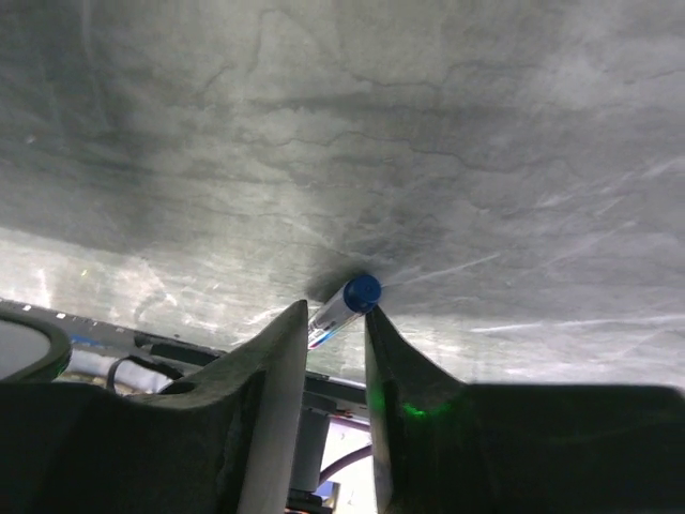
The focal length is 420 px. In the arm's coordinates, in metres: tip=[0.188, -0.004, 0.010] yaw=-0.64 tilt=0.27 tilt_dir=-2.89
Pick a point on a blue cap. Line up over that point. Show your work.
Blue cap: pixel (362, 289)
Where the gripper would land: (335, 307)
Gap right in the image ≈ 0.010 m
Gap up in the image ≈ 0.024 m
Image right, in the arm's axes = (cos(yaw), sin(yaw)) = (cos(-0.64), sin(-0.64)) = (0.802, -0.597)
Image up, in the arm's axes = (-sin(yaw), cos(yaw)) = (0.597, 0.802)
Move = gap right * image right + gap up * image up = 0.010 * (0.802, -0.597) + 0.024 * (0.597, 0.802) = (0.022, 0.013) m
Goal = tip + move = (0.188, -0.004) + (0.022, 0.013) = (0.210, 0.009) m
Length of the move = sqrt(0.022^2 + 0.013^2) = 0.026 m
Lined up before the move (within 0.02 m)? 0.026 >= 0.02, so no
